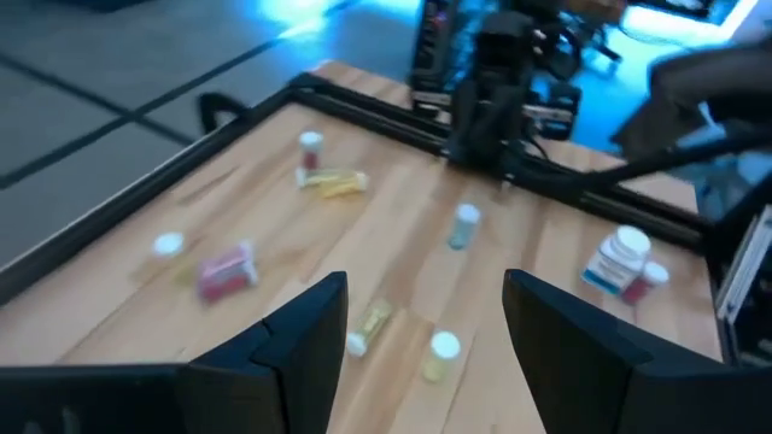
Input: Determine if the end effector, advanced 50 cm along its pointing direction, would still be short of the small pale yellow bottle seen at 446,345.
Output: No
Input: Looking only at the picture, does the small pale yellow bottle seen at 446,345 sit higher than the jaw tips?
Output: No.
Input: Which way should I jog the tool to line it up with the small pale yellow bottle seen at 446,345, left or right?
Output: From what I can see, right.
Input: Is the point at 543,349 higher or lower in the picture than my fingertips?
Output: The point at 543,349 is lower in the picture.
